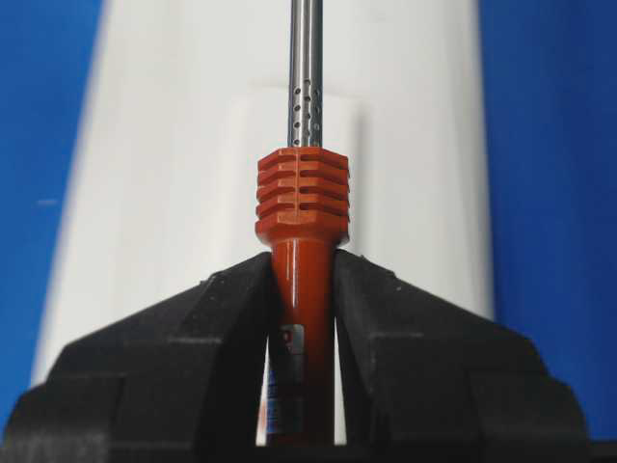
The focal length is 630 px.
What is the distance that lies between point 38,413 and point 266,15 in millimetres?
337

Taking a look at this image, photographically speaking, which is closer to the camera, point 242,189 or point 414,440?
point 414,440

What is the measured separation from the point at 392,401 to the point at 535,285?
30.3 cm

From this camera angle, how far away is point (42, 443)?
6.6 cm

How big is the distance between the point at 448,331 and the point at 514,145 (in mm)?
319

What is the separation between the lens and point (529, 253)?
0.357m

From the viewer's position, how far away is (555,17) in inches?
16.43

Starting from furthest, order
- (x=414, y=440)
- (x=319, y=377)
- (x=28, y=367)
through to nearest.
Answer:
(x=28, y=367), (x=319, y=377), (x=414, y=440)

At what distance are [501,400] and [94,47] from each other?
0.328 m

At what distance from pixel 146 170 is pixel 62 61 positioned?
77mm

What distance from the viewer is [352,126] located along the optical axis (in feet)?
1.174

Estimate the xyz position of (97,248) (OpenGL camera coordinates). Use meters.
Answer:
(-0.102, -0.004, -0.308)

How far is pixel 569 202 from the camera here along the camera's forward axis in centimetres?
37.3

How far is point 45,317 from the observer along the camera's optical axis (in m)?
0.293

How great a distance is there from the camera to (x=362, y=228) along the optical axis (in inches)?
13.30

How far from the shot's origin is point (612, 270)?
36.4 cm

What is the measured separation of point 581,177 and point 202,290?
0.331 meters

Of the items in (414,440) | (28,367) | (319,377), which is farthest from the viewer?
(28,367)

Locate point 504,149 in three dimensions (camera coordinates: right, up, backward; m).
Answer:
(0.120, 0.055, -0.375)

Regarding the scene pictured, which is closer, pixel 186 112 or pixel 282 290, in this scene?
pixel 282 290

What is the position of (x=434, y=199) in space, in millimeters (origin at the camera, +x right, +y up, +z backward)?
(73, 23, -353)

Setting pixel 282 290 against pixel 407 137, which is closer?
pixel 282 290

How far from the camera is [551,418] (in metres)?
0.070
